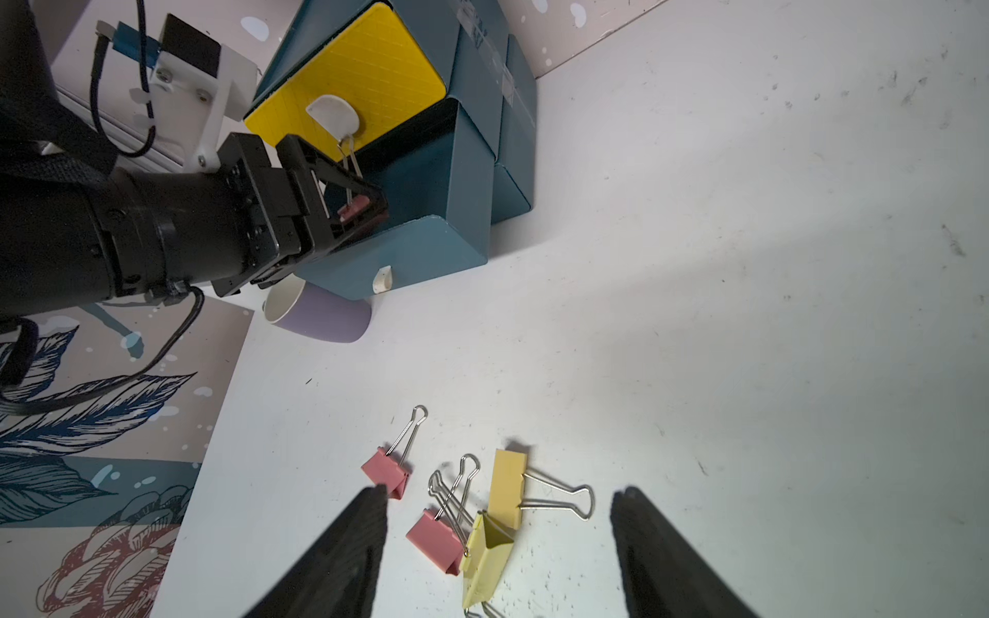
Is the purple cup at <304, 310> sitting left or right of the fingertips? left
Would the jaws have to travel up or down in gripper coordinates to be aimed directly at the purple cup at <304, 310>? down
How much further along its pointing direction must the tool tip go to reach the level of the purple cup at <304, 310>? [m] 0.288
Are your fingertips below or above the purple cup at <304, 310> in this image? below
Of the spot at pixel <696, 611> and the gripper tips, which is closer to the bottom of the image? the spot at pixel <696, 611>
